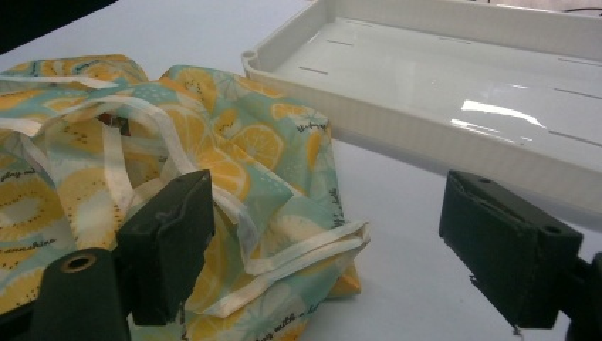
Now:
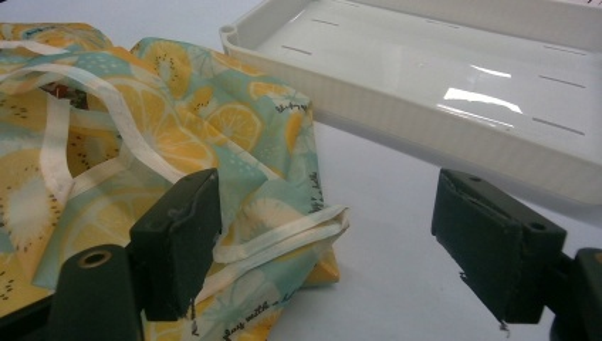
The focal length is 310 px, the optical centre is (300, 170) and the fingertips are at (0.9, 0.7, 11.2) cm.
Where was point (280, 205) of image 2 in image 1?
[304, 220]
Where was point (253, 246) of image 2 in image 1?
[279, 259]
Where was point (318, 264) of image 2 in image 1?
[341, 277]
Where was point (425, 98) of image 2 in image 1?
[439, 114]
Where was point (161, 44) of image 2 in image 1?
[188, 71]
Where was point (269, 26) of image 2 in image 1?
[286, 49]
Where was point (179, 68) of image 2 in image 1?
[206, 93]
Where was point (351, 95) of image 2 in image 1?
[367, 113]
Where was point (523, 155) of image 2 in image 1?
[539, 168]
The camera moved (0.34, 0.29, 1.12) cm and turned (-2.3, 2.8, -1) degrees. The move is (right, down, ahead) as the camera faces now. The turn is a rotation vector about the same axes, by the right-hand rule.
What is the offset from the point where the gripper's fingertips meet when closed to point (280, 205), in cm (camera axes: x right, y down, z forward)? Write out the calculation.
In image 1: (304, 220)
Lens distortion: small
Corrected for the turn = (304, 220) rotated by (2.3, -2.8, 1) degrees = (288, 207)
Shift in x = 288 - 280 = 8 px, too small to triangulate
Depth by eye ≈ 15.7 cm
Right of the camera = (x - centre x) * depth / focal length = (280 - 300) * 15.7 / 310 = -1.0 cm
Down from the camera = (y - centre y) * depth / focal length = (205 - 170) * 15.7 / 310 = 1.8 cm
Offset = (right, down, depth) - fingertips = (-1.0, 1.8, 15.7) - (0.9, 0.7, 11.2) = (-1.9, 1.1, 4.5) cm
Would closing now pinch that exact spot? no
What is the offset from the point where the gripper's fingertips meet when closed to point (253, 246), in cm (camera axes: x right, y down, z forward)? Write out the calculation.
In image 1: (279, 259)
Lens distortion: small, but there's too little parallax to triangulate reliably
Depth by eye ≈ 14.7 cm
Right of the camera = (x - centre x) * depth / focal length = (253 - 300) * 14.7 / 310 = -2.2 cm
Down from the camera = (y - centre y) * depth / focal length = (246 - 170) * 14.7 / 310 = 3.6 cm
Offset = (right, down, depth) - fingertips = (-2.2, 3.6, 14.7) - (0.9, 0.7, 11.2) = (-3.1, 2.9, 3.5) cm
Would closing now pinch that exact spot? no
